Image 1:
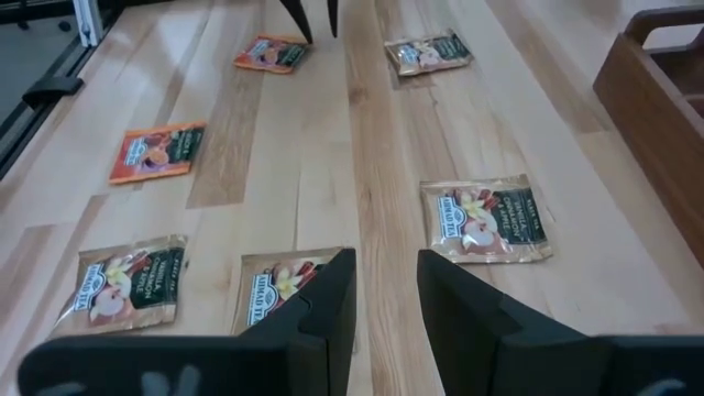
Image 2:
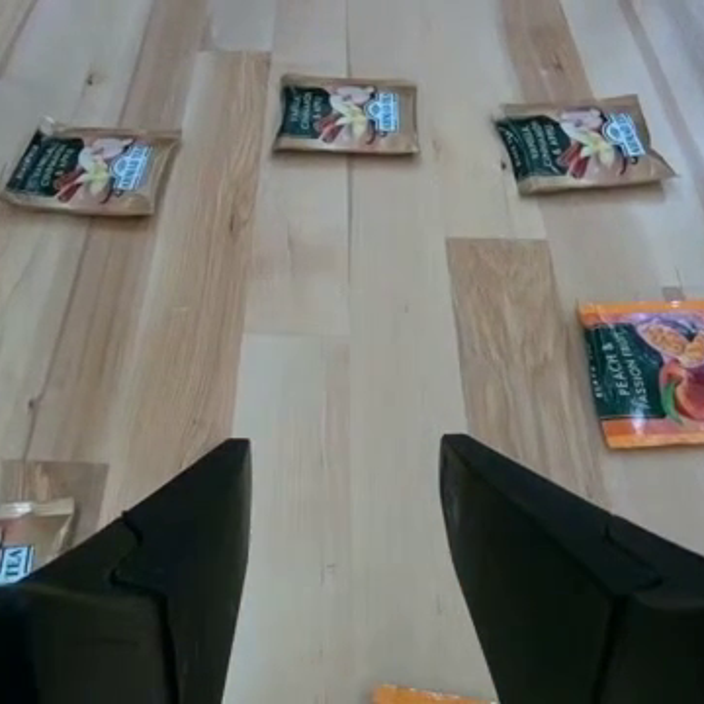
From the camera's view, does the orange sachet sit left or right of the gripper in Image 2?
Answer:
Right.
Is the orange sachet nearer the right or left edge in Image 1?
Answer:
Left.
